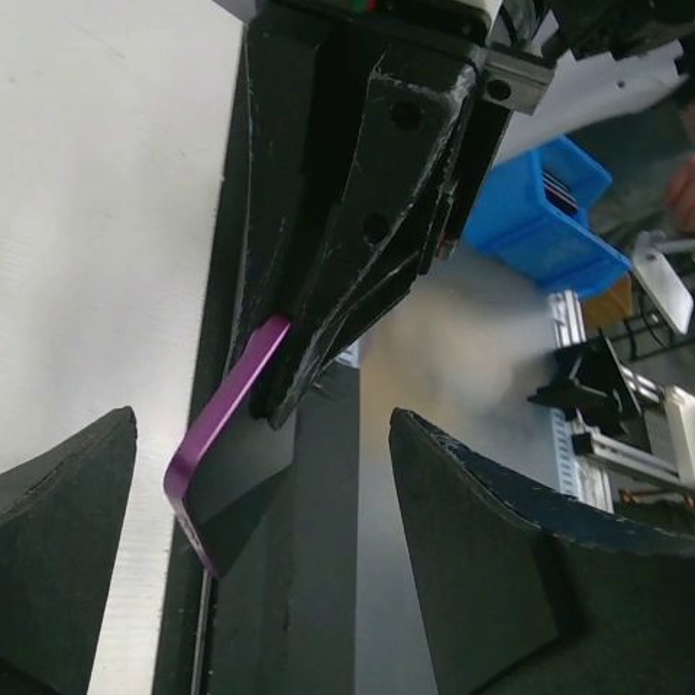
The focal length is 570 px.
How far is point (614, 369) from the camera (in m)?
0.712
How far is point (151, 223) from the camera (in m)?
0.455
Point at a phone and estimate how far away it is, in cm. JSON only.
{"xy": [233, 436], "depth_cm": 17.8}
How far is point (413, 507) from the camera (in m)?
0.126
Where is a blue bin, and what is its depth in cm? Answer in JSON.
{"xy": [540, 217], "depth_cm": 65.1}
